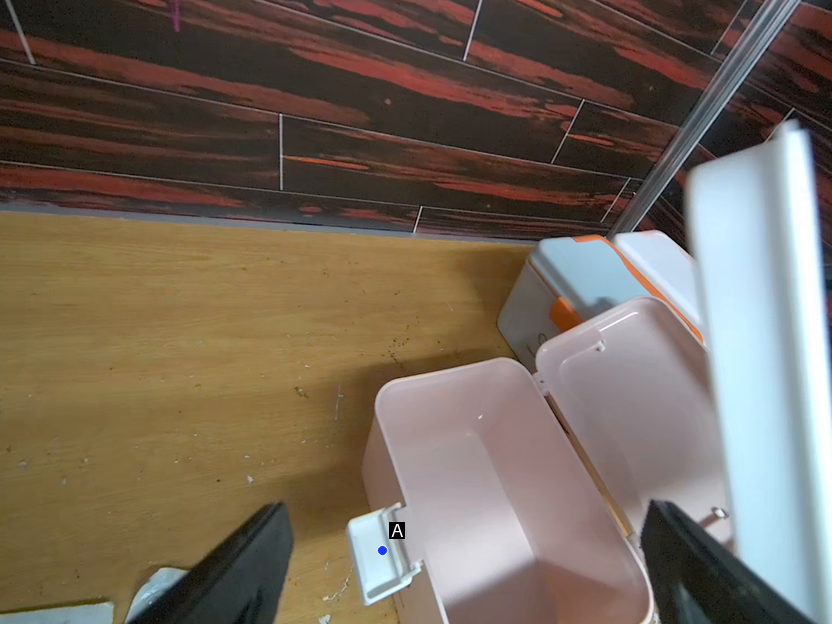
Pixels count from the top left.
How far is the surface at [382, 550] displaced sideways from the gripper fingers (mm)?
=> 51 millimeters to the left.
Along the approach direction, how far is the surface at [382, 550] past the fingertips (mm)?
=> 88 millimeters.
